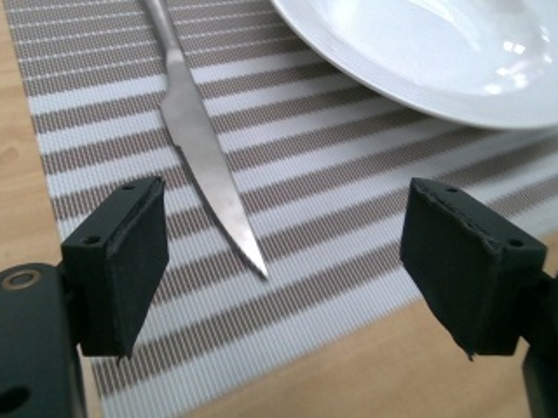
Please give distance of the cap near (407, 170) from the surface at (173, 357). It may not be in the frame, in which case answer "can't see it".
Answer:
can't see it
